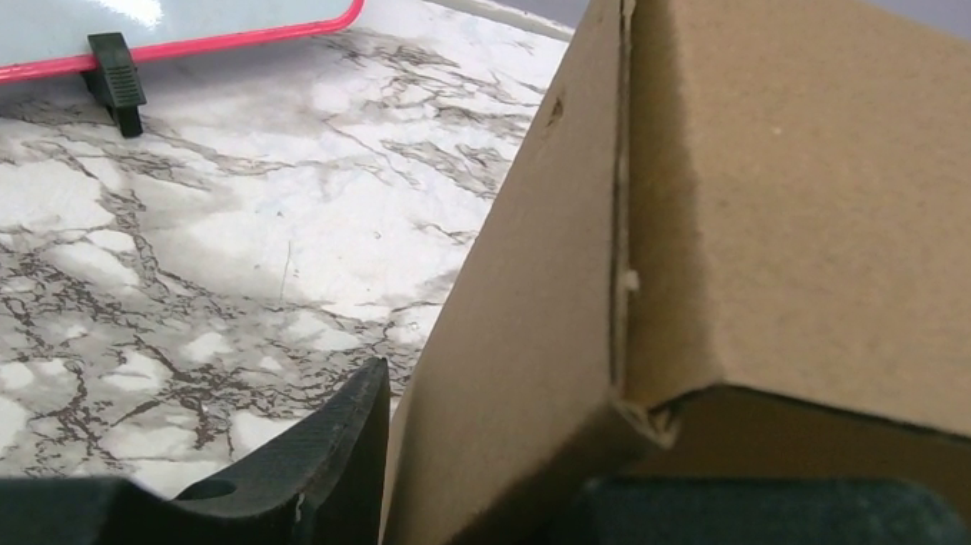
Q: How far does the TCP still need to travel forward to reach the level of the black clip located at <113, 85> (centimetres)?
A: 14.9cm
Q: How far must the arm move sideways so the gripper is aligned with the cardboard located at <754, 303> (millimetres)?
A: right by 26mm
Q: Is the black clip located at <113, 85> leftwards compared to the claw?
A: yep
